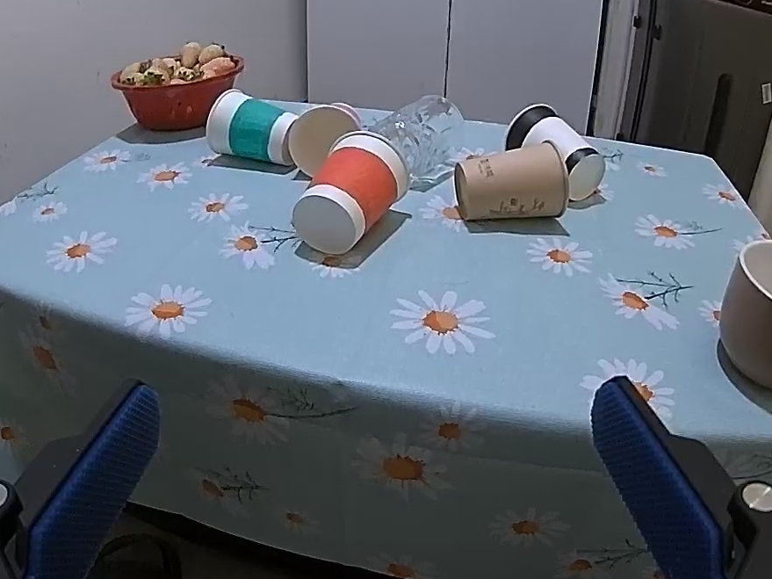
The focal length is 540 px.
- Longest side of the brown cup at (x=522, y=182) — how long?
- roughly 10 centimeters
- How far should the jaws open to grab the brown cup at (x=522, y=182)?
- roughly 6 centimeters
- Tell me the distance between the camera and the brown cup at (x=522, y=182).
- roughly 44 centimeters
